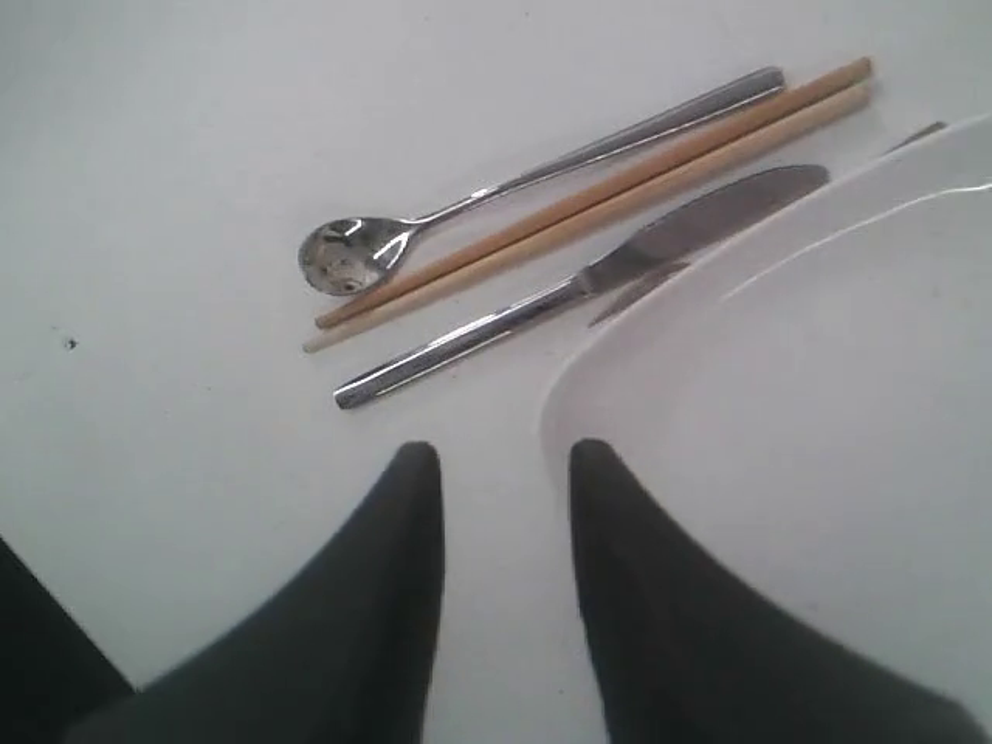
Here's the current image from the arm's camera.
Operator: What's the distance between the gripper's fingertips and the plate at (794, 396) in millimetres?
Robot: around 220 mm
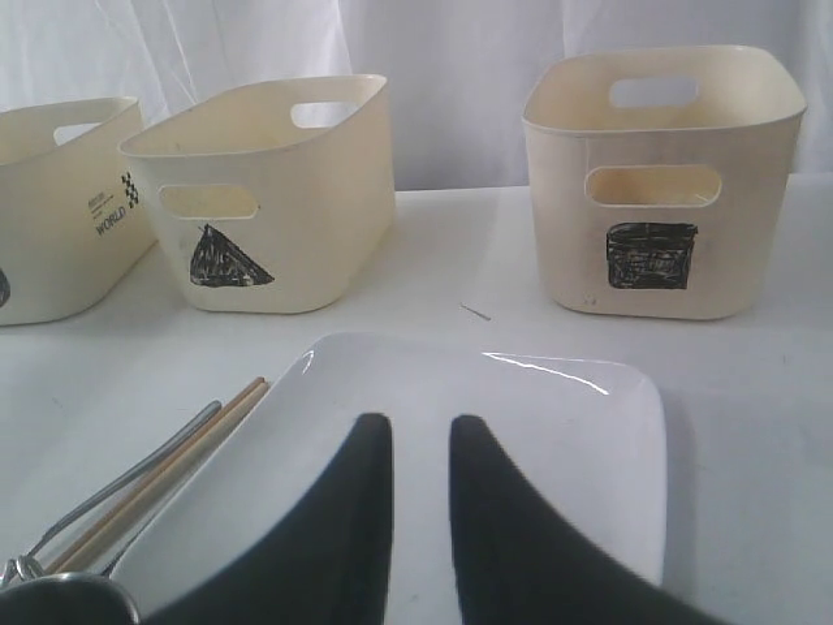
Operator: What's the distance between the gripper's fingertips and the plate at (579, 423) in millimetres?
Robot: around 299 mm
